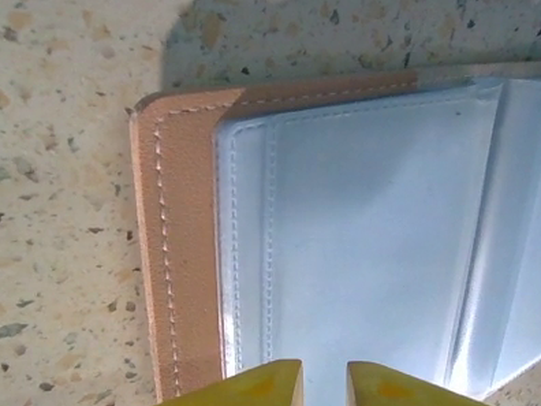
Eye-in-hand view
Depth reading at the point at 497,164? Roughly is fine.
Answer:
Depth: 5 inches.
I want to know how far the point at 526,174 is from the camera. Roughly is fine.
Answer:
5 inches, roughly.
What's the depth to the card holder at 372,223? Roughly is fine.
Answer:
Close to 4 inches.
